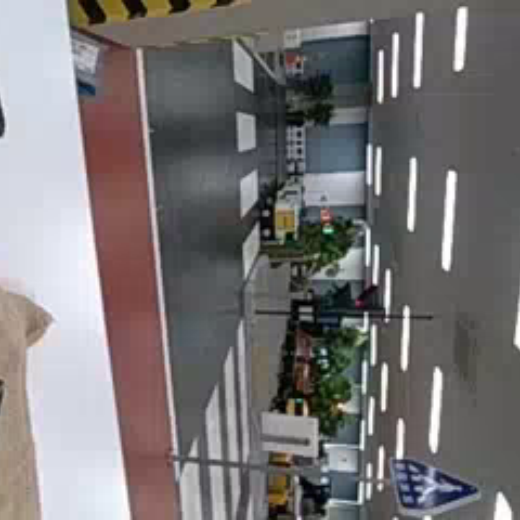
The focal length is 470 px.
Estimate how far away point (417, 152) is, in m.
7.83
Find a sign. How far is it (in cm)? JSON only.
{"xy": [432, 492], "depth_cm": 286.9}
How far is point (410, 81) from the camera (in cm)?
833.8
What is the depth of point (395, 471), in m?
3.10
